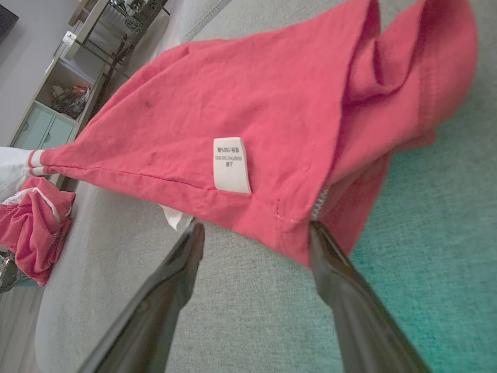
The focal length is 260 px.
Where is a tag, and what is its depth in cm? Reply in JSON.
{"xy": [231, 175], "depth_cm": 15.0}
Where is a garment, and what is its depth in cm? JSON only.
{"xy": [29, 224], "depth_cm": 40.2}
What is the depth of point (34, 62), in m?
2.279
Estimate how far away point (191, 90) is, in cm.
18.2
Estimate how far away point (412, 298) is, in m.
0.102
